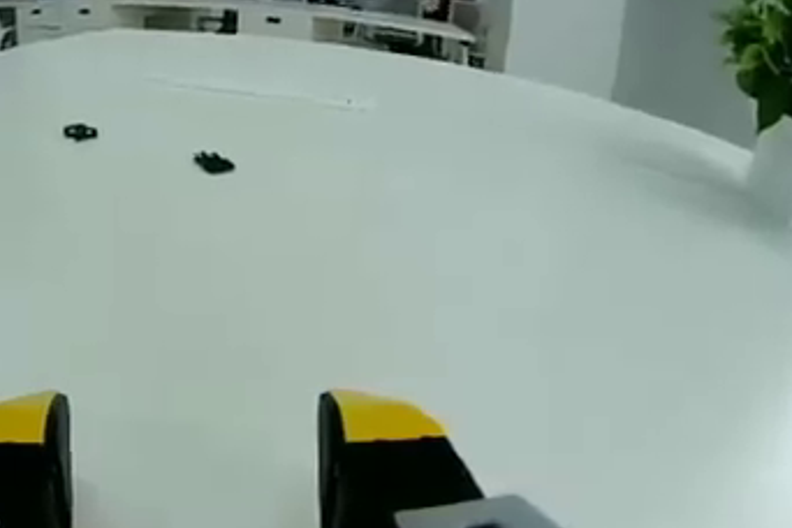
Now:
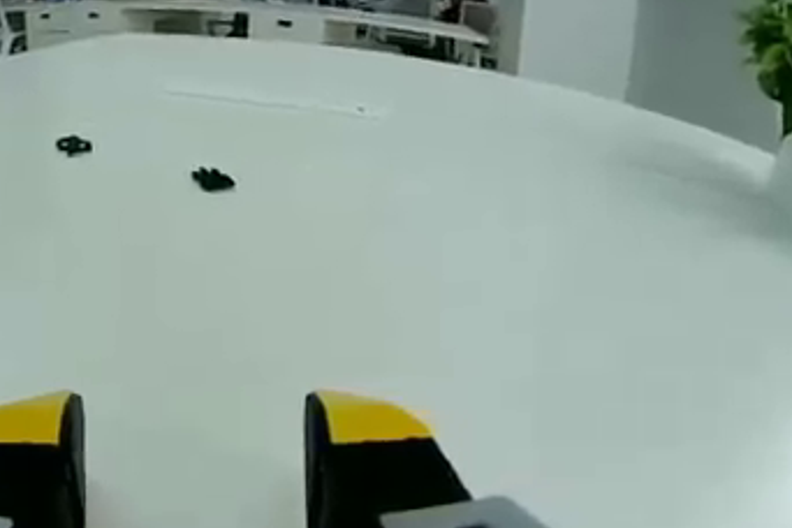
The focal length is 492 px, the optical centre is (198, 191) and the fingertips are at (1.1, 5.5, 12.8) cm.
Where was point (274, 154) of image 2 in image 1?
[272, 146]
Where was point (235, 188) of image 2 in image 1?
[235, 173]
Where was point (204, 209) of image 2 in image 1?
[204, 200]
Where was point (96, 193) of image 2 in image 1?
[95, 183]
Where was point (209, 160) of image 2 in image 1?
[210, 147]
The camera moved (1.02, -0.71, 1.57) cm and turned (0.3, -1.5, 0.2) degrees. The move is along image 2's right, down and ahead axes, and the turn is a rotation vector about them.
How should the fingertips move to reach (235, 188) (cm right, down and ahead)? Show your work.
Match in image 1: (235, 173)
Lens distortion: small
Without the rotation = (235, 173) rotated by (-0.3, 1.5, -0.2) degrees = (248, 175)
Parallax in x = 248 - 235 = 13 px
Pixels from centre = 248 - 198 = 50 px
Depth = (focal length * move right - pixels from centre * move ahead) / parallax = (492 * 1.02 - 50 * 1.57) / 13 = (501.84 - 78.5) / 13 = 423.34 / 13 = 32.6 cm
Right of the camera = (x - centre x) * depth / focal length = (235 - 198) * 32.6 / 492 = 2.5 cm
Down from the camera = (y - centre y) * depth / focal length = (188 - 191) * 32.6 / 492 = -0.2 cm
From the fingertips = (right, down, depth) - fingertips = (2.5, -0.2, 32.6) - (1.1, 5.5, 12.8) = (1.4, -5.7, 19.8) cm
Would the fingertips close on that exact spot? no
